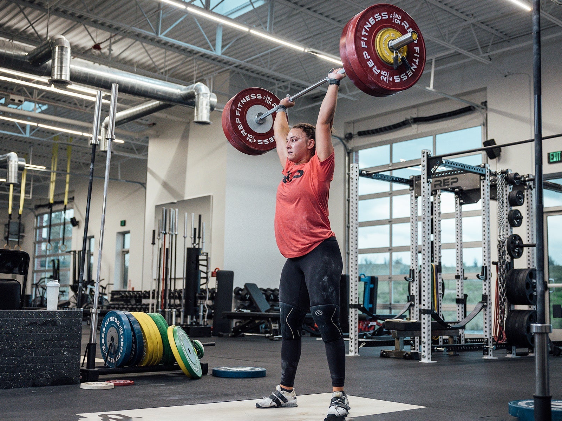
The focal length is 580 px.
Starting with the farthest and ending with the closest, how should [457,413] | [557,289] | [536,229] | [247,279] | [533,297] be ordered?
[247,279] → [557,289] → [533,297] → [457,413] → [536,229]

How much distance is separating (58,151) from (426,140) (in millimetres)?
9958

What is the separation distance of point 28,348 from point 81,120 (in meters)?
10.9

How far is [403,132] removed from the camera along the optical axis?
10.1 metres

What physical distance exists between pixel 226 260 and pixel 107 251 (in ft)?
20.0

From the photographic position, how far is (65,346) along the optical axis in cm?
306

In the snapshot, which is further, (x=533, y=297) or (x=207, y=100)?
(x=207, y=100)

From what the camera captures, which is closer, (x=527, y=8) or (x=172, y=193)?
(x=527, y=8)

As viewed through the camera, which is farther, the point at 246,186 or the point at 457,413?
the point at 246,186

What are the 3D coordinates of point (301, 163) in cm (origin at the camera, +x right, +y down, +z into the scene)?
(9, -20, 250)

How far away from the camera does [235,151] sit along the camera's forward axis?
10486 mm

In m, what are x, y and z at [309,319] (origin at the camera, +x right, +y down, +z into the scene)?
(0.43, 1.65, 8.78)

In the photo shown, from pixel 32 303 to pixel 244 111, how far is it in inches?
523

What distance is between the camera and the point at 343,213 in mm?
10716

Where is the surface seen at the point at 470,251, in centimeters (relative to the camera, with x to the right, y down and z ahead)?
(305, 65, 923)

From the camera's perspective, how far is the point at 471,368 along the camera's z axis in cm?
441

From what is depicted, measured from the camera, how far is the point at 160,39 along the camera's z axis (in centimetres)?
866

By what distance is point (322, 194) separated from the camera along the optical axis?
238 centimetres

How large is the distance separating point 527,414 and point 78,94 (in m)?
9.02

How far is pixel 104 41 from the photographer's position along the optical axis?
8813mm

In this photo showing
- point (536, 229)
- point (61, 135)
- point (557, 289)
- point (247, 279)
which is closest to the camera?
point (536, 229)

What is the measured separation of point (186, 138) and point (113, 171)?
5.25 metres

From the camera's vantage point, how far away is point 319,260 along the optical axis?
7.48 feet
